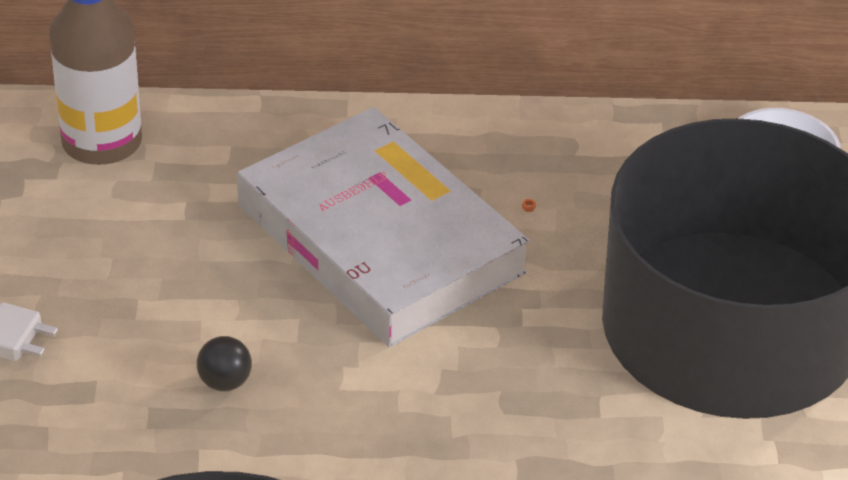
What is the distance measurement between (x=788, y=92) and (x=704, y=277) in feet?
1.910

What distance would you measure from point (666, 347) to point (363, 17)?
701 millimetres

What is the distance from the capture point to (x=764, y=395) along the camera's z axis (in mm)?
1616

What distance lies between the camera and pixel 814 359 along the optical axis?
160.3cm

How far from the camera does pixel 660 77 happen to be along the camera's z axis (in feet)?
7.394

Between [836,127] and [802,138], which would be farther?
[836,127]

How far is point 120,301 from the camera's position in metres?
1.702

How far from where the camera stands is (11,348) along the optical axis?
164.5cm

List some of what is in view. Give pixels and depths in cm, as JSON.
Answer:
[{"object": "ball", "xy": [224, 363], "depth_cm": 161.1}, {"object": "book", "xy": [382, 225], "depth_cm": 172.0}]

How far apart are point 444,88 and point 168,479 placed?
2.724 ft

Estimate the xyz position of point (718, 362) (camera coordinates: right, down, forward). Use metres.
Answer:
(0.206, 0.086, 1.595)

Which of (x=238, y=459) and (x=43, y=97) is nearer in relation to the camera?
(x=238, y=459)

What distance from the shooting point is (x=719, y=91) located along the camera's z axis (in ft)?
7.433

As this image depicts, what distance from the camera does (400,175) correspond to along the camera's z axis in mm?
1762

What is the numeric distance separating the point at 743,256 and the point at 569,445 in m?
0.240

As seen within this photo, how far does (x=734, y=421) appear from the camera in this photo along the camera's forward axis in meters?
1.630

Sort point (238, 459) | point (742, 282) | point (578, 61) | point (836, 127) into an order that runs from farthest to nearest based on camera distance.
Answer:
point (578, 61), point (836, 127), point (742, 282), point (238, 459)

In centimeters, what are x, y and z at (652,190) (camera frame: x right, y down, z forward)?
(17.2, -3.7, 171.2)
